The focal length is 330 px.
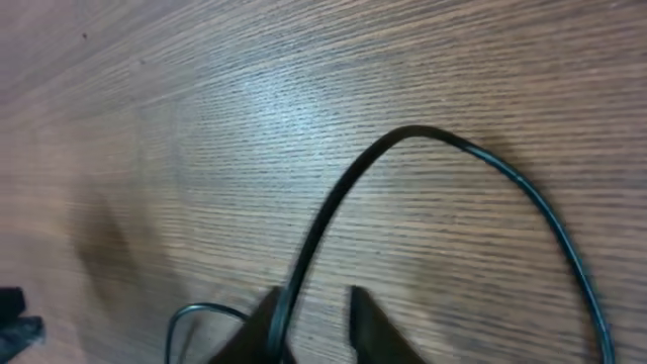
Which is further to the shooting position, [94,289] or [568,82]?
[94,289]

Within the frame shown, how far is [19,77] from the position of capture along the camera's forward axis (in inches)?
11.79

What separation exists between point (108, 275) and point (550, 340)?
0.26 metres

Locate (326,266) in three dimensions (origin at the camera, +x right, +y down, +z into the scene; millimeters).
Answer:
(2, 37, 141)

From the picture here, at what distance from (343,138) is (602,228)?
3.48 inches

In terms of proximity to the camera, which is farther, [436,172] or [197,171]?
[197,171]

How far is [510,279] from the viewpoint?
10.6 centimetres

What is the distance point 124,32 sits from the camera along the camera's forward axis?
0.21 metres

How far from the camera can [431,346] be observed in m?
0.12

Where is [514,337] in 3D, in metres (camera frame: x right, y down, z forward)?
(0.063, 0.051, 0.106)

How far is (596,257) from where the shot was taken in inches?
3.73

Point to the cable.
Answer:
(334,202)

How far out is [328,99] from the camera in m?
0.14

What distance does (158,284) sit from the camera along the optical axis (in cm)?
20.3

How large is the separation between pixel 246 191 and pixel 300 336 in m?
0.07

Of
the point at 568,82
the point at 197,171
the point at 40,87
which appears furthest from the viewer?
the point at 40,87

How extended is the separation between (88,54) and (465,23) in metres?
0.25

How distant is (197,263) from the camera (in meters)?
0.18
